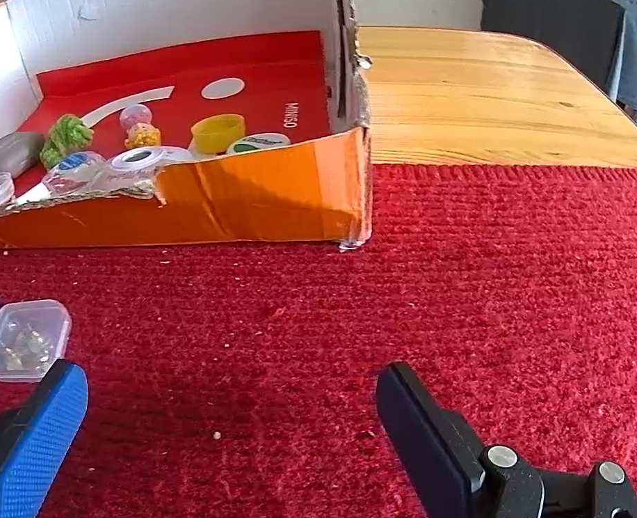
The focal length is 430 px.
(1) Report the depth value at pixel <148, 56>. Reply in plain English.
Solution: Looks like 30 cm.
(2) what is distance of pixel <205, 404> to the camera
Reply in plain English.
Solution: About 13 cm.
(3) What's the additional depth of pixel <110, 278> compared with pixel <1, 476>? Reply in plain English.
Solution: About 12 cm further away.
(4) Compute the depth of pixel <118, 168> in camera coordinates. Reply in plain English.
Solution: I'd say 18 cm.
